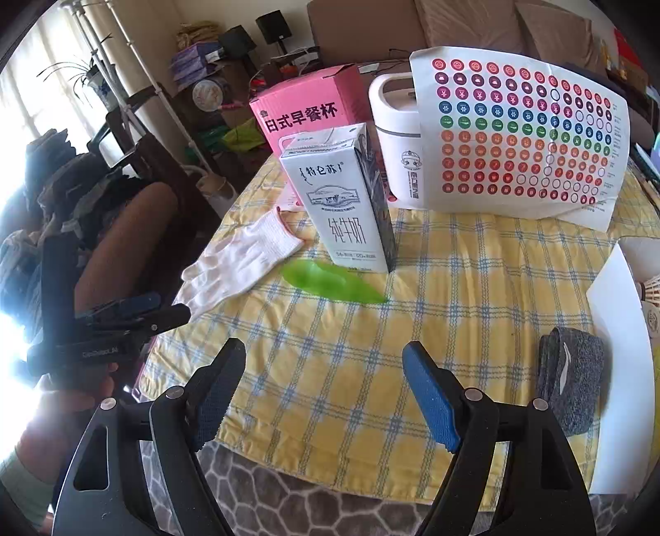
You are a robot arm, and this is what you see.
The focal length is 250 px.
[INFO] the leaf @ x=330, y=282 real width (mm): 33
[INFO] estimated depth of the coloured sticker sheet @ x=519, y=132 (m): 0.14
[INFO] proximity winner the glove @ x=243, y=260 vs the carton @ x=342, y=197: carton
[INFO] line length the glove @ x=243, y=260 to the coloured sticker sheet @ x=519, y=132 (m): 0.32
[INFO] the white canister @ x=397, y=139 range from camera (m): 0.20
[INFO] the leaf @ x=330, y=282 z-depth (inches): 9
